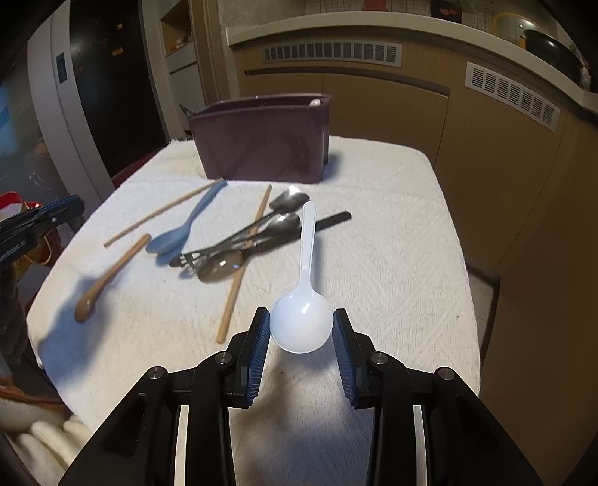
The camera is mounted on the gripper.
Quick one: depth of the chopsticks at [232, 298]? Answer: 0.182 metres
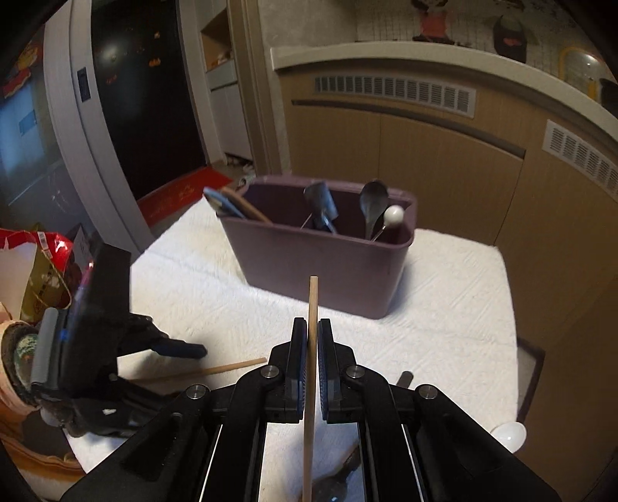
Quick one: depth of the maroon utensil caddy at [320, 267]? Answer: 0.211 metres
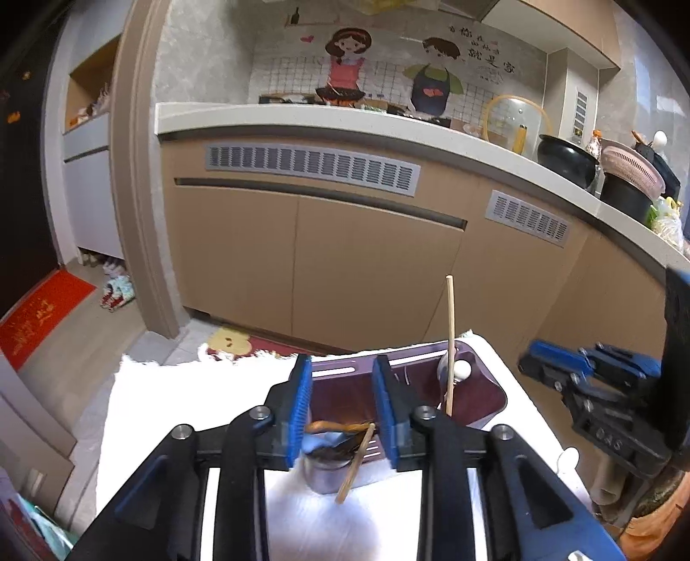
Quick one: depth of the point at [173, 447]? Answer: 0.055 metres
